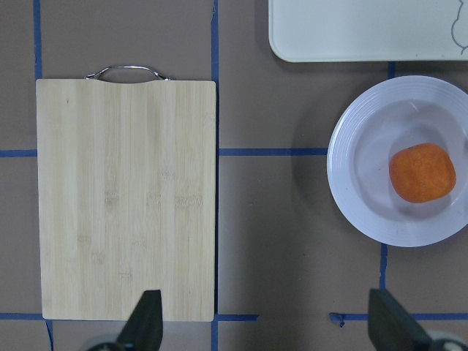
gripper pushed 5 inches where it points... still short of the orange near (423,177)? yes
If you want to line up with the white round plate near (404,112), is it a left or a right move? right
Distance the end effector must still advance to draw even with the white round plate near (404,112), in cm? 29.7
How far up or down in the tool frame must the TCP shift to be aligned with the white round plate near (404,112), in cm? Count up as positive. 11.1
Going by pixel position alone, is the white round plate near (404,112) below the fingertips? no
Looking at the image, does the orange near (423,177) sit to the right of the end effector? yes
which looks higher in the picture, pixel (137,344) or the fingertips the fingertips
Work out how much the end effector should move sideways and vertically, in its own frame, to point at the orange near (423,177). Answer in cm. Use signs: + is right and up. 20.9, 3.1
